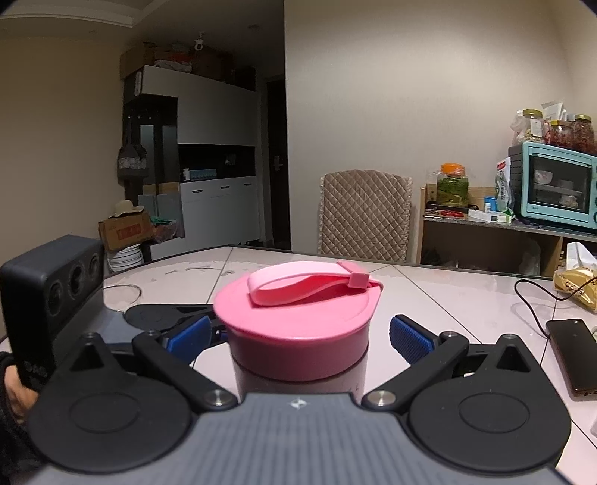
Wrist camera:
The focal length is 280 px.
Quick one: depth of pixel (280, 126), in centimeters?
295.8 cm
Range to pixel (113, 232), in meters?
1.701 m
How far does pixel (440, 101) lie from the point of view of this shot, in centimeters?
101.6 cm
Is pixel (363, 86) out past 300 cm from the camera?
no
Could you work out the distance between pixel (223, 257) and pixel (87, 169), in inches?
74.2 in
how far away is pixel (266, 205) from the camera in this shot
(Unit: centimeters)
323.0 cm
